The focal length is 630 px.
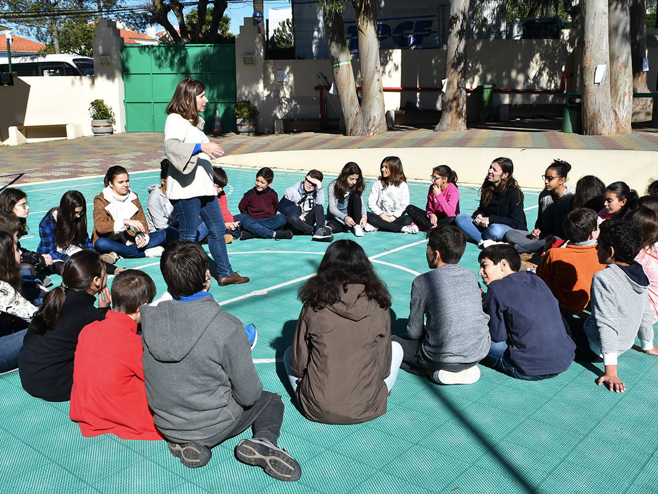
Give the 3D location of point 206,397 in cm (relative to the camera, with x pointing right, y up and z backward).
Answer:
(-58, -70, -294)

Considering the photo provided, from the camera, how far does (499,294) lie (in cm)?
372

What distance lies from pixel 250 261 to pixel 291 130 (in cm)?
1493

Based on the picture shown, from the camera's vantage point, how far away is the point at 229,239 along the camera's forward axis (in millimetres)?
7805

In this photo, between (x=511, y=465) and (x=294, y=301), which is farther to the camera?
(x=294, y=301)

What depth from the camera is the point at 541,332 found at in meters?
3.75

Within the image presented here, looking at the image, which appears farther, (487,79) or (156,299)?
(487,79)

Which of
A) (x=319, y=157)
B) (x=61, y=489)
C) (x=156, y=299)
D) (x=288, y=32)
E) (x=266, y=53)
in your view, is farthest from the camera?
(x=288, y=32)

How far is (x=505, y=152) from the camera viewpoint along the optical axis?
12.3m

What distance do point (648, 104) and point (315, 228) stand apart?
1624cm

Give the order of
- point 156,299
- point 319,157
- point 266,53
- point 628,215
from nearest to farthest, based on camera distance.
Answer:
1. point 628,215
2. point 156,299
3. point 319,157
4. point 266,53

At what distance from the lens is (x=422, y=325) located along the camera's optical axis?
12.3ft

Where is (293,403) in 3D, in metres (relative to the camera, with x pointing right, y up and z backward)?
(-0.20, -0.90, -3.63)

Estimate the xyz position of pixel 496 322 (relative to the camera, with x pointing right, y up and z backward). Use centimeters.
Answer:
(99, -45, -378)

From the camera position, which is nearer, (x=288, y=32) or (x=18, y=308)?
(x=18, y=308)

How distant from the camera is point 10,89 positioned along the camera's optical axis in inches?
816

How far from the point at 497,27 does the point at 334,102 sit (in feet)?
23.6

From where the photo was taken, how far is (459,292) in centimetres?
361

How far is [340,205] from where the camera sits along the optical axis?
816 cm

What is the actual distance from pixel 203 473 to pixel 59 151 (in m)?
17.0

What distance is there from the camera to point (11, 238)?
12.2 ft

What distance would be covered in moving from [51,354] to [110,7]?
103 ft

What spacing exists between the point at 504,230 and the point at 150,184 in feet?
24.9
